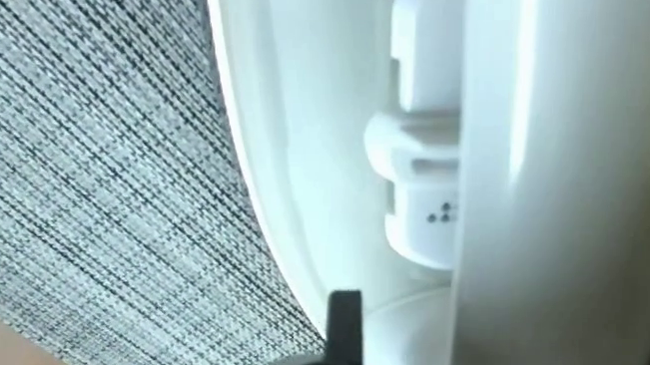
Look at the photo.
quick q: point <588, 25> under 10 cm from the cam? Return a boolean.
true
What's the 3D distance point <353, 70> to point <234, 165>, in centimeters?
5.4
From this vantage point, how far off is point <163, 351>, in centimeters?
27.2
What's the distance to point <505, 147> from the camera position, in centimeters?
9.9
